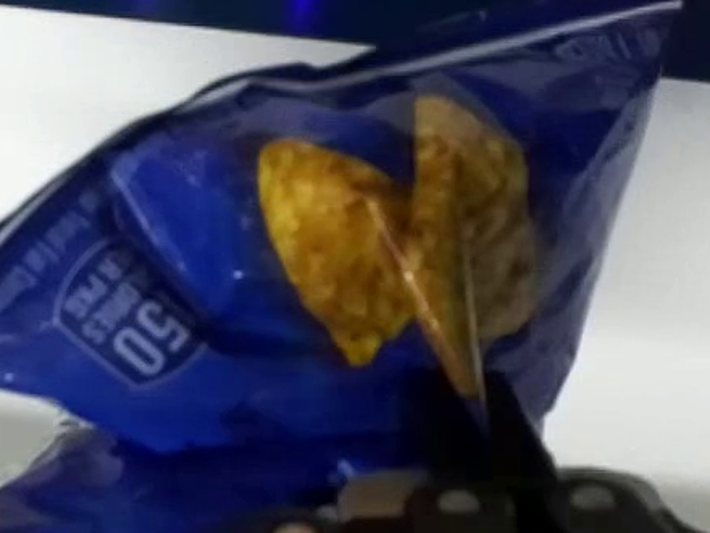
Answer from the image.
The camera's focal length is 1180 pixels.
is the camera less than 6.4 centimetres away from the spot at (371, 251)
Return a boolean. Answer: false
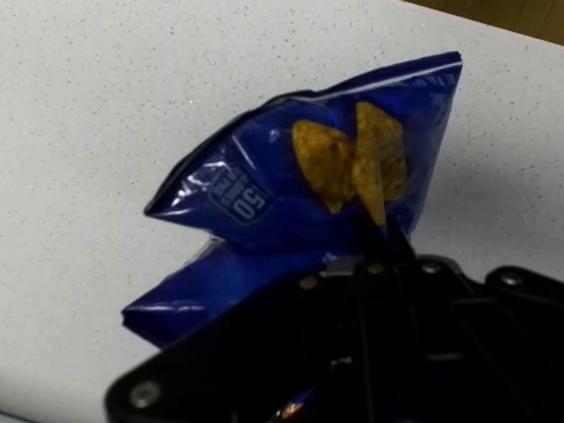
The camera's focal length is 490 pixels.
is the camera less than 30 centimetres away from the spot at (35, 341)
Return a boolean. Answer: false
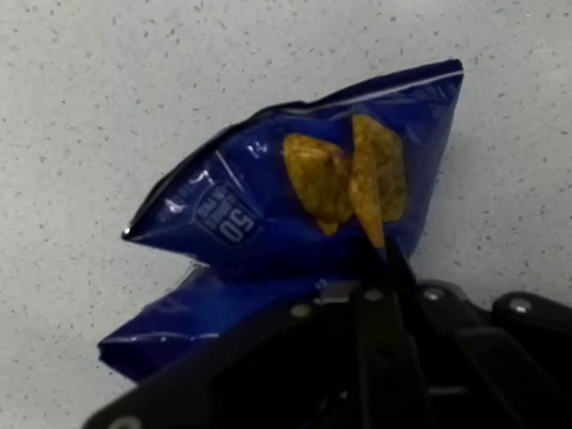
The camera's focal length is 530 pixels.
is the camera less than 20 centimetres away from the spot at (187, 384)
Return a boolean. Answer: true
